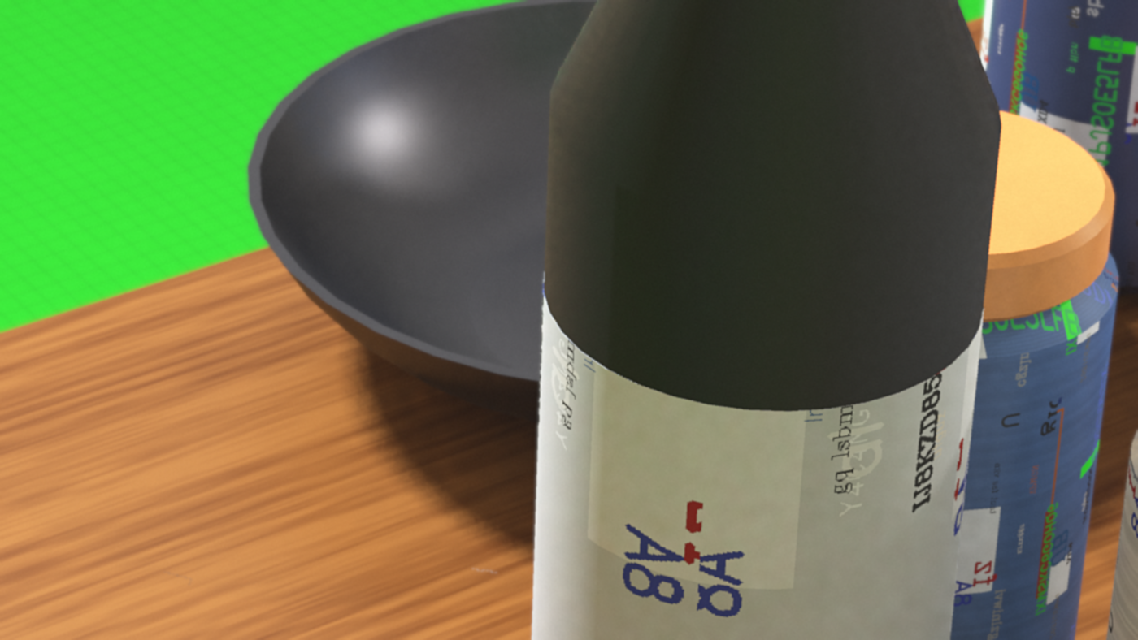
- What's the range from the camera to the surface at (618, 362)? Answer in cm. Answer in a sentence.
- The surface at (618, 362) sits about 66.6 centimeters away.
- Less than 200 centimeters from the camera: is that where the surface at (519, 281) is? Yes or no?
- Yes
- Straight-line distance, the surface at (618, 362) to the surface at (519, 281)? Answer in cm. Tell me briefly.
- Somewhere around 30.4 centimeters.
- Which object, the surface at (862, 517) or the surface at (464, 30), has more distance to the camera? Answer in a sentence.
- It's the surface at (464, 30).
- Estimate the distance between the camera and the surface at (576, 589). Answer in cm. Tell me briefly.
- 69.8 centimeters, roughly.
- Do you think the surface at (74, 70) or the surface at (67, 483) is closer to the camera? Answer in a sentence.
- The surface at (67, 483) is nearer the lens.
